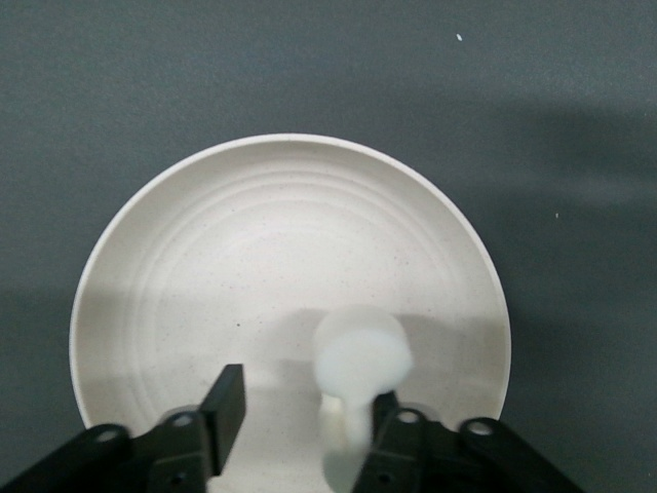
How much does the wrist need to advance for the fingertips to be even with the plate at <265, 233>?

3.6cm more.

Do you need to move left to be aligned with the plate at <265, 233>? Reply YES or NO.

YES

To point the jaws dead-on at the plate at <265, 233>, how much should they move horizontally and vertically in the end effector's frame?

Shift 2.2cm to the left and 6.8cm up.

